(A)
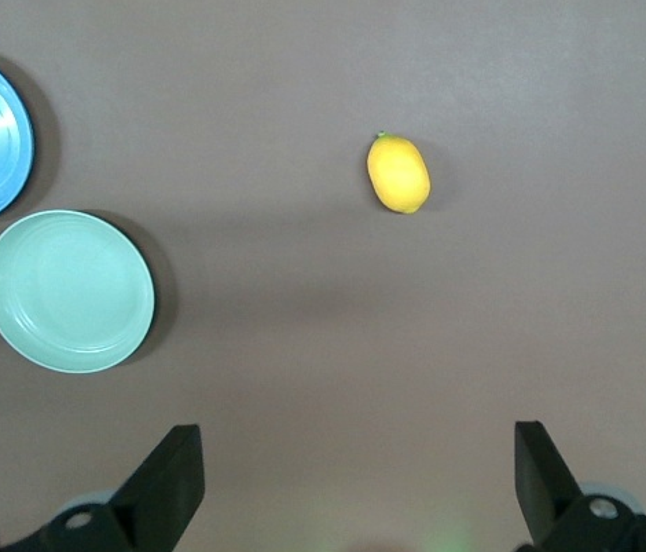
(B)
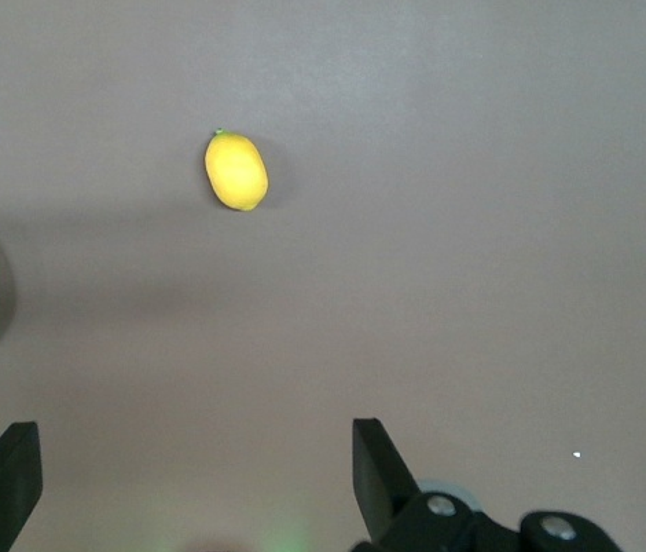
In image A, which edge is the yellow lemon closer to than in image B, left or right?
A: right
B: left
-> A
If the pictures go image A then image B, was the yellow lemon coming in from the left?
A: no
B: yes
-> A
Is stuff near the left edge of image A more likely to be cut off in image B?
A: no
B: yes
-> B
